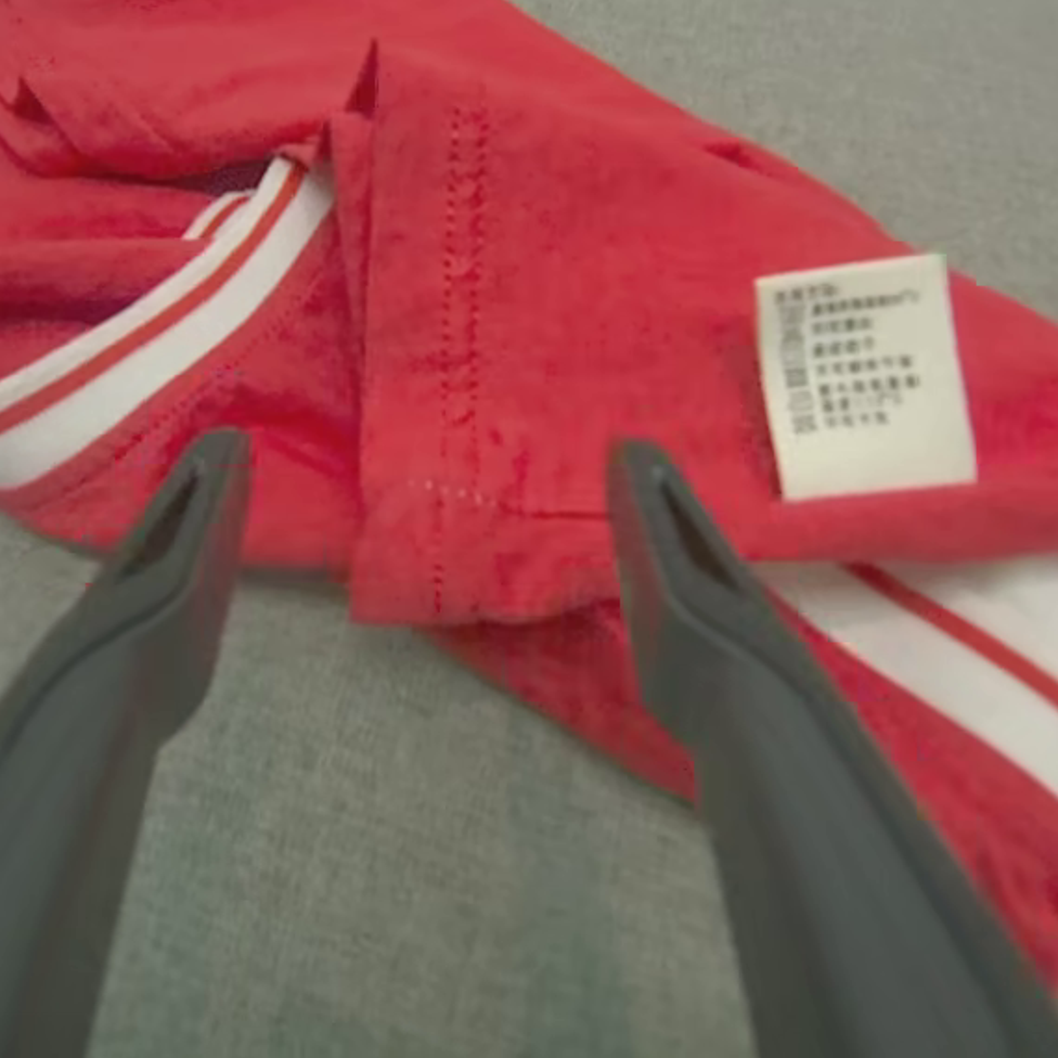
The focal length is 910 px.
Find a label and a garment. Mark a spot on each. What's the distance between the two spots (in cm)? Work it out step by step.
Label: pixel (865, 374), depth: about 12.3 cm
Garment: pixel (296, 121), depth: about 19.5 cm
Gap in the image plane: about 10.5 cm
Depth gap = 19.5 - 12.3 = 7.2 cm
Distance = sqrt(gap in the image plane^2 + depth gap^2) = sqrt(10.5^2 + 7.2^2) = 12.7 cm
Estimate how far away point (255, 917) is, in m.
0.134
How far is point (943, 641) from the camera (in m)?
0.133
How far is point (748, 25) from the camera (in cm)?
26.5
